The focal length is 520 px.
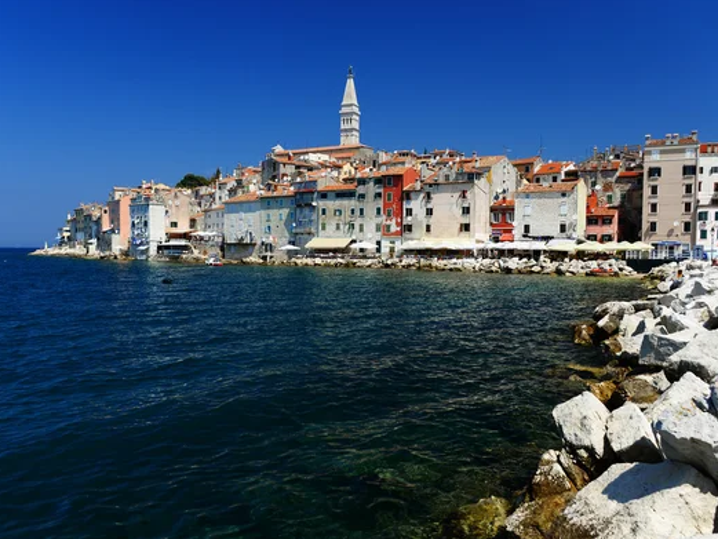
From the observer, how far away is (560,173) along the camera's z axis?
220 feet

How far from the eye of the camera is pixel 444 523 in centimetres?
730

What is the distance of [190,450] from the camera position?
31.9ft

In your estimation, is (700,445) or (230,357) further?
(230,357)

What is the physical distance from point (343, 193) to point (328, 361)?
57812 mm

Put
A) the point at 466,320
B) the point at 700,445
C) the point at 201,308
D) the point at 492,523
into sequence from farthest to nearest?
the point at 201,308 → the point at 466,320 → the point at 492,523 → the point at 700,445

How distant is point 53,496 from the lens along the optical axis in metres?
8.02

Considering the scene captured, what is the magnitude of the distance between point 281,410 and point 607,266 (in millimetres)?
46049

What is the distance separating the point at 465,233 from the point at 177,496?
2329 inches

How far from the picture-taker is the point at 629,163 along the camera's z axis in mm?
72801

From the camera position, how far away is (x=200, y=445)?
9.92m

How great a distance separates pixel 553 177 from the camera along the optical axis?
67155mm

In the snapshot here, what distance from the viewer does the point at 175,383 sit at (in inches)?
554

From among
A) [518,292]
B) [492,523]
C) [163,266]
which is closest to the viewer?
[492,523]

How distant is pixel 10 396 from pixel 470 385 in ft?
39.1

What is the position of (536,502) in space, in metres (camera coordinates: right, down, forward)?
(2.29, 3.00, 6.77)

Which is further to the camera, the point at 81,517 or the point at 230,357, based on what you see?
the point at 230,357

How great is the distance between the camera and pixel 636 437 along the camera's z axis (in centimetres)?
654

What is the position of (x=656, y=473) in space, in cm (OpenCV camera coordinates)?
(318, 218, 565)

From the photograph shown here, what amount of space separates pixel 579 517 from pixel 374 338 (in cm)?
1456

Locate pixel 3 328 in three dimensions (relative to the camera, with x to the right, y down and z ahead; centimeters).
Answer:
(-1608, 268, 2304)

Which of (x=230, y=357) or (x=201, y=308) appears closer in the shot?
(x=230, y=357)

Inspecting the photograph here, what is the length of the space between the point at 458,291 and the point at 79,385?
27429 mm
